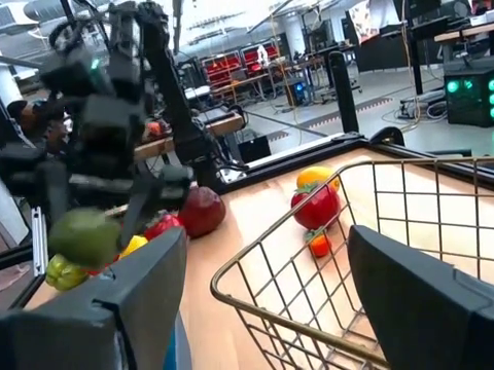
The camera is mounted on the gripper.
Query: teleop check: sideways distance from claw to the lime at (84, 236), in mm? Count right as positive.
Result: -138
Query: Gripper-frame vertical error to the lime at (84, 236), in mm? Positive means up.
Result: -82
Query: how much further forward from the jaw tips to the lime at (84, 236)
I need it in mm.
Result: 149
